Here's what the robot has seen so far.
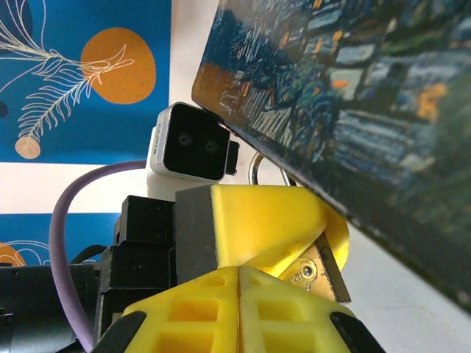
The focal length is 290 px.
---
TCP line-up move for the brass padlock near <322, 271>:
2.7 centimeters to the right and 0.3 centimeters up.
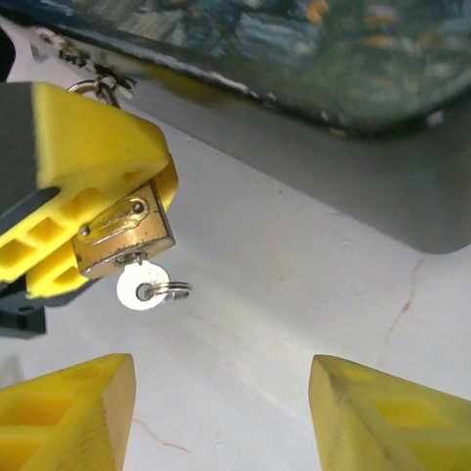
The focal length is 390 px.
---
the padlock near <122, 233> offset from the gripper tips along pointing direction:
3.3 centimeters.
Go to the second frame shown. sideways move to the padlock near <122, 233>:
2.9 centimeters to the left.
